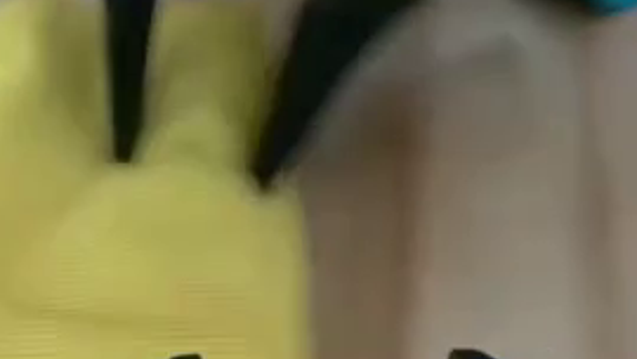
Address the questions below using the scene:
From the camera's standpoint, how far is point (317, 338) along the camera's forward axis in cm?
18.3

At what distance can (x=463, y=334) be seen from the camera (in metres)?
0.182

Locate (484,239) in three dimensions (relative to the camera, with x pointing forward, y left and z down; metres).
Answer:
(0.199, -0.042, 0.016)

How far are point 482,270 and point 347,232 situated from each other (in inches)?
1.39

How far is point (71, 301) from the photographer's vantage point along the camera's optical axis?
171 mm

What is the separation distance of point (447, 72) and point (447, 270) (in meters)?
0.072

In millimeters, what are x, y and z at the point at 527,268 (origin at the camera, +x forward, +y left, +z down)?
(193, -51, 22)

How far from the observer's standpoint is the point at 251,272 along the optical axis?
0.588 ft

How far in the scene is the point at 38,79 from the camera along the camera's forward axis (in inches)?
8.27

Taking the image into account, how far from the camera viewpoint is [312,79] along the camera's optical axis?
20.5 cm

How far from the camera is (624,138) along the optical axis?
0.721 feet

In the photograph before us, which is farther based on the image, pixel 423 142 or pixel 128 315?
pixel 423 142

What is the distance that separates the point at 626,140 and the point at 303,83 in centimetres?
9.1

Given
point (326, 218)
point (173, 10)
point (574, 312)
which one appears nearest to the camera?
point (574, 312)

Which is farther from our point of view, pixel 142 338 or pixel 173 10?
pixel 173 10

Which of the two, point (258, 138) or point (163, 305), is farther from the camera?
point (258, 138)

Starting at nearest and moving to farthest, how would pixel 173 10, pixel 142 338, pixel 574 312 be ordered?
pixel 142 338
pixel 574 312
pixel 173 10

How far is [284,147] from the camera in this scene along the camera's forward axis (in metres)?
0.208

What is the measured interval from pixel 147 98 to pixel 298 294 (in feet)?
0.253

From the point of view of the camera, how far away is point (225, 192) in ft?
0.650

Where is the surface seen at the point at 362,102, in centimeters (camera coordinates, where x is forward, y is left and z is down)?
(23.4, -1.2, -2.2)
